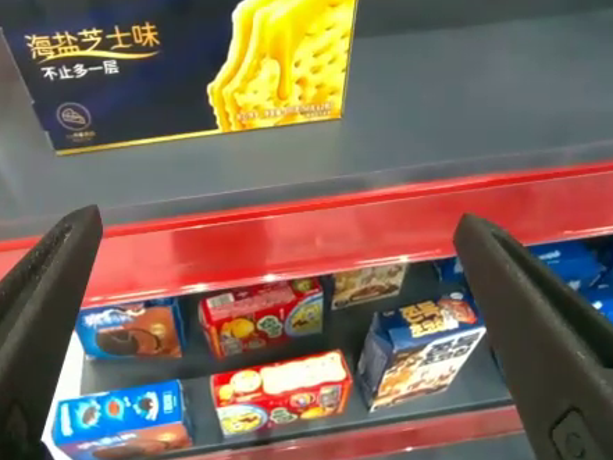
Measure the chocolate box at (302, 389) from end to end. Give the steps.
Physical size ≈ 14.0 cm
Endpoints: (216, 407), (351, 380)
Apparent size = √((351 - 216)² + (407 - 380)²) = 138 px
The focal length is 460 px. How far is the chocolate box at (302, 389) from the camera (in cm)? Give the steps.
Distance from the camera = focal length · physical size / apparent size = 460 · 14.0 / 138 = 46.7 cm
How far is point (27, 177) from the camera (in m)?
0.225
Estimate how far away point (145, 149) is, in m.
0.235
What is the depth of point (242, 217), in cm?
20.9
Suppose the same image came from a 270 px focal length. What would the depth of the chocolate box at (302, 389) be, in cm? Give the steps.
Distance from the camera = focal length · physical size / apparent size = 270 · 14.0 / 138 = 27.4 cm
